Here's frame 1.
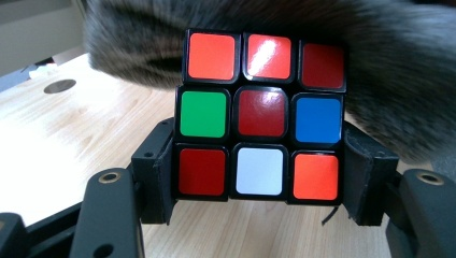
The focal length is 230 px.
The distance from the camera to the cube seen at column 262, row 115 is 0.09m.
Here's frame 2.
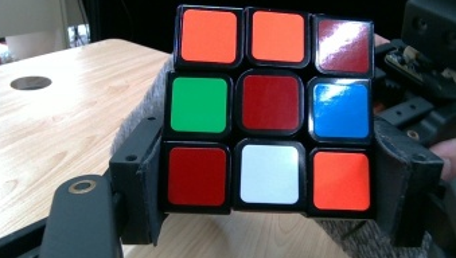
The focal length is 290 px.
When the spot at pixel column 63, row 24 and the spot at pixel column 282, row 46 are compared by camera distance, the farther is the spot at pixel column 63, row 24.
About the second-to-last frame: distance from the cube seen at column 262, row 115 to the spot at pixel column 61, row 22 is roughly 1.80m
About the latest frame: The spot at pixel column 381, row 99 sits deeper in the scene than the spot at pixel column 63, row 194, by 0.11m.
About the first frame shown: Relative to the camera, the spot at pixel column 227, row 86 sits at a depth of 0.09m.
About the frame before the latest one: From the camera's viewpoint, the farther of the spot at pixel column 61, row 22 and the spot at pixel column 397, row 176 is the spot at pixel column 61, row 22.
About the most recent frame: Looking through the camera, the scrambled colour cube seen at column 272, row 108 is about 0.08m away.
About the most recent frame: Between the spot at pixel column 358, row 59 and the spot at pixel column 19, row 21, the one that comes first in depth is the spot at pixel column 358, row 59.
